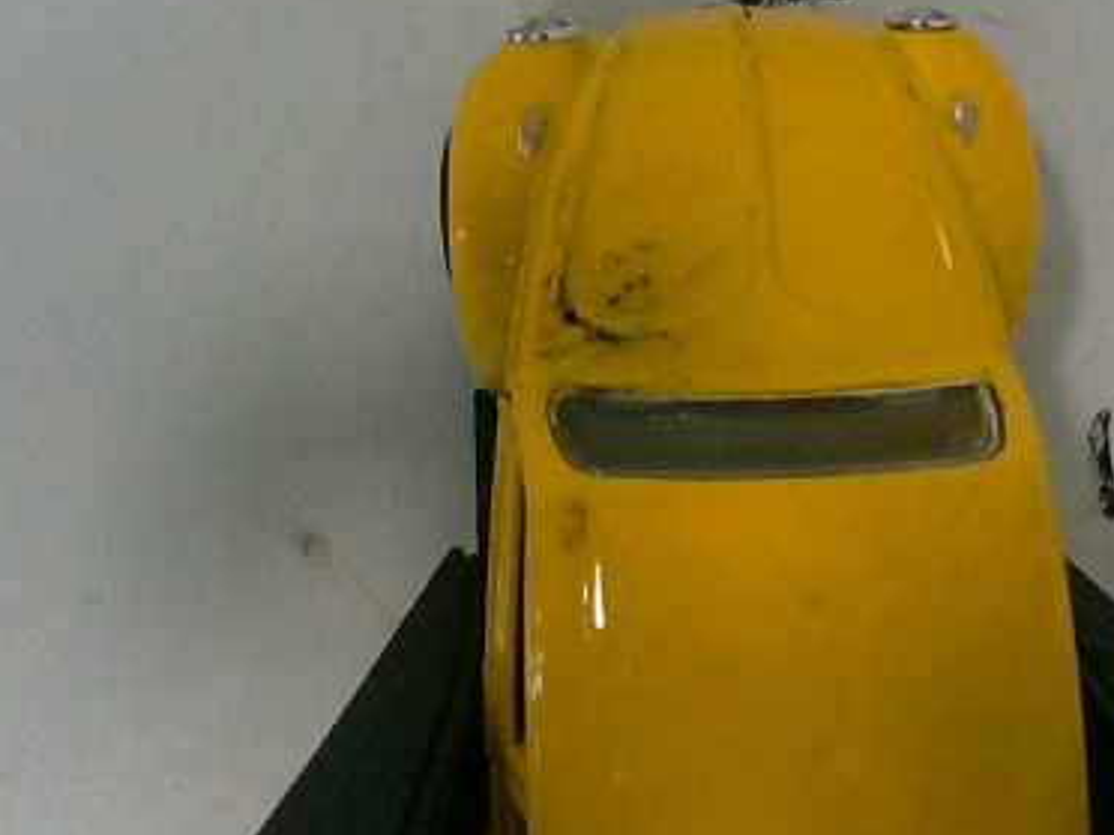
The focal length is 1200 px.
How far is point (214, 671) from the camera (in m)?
0.107
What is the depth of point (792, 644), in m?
0.076
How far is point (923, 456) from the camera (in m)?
0.082
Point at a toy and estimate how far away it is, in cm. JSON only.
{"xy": [765, 564], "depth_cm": 7.7}
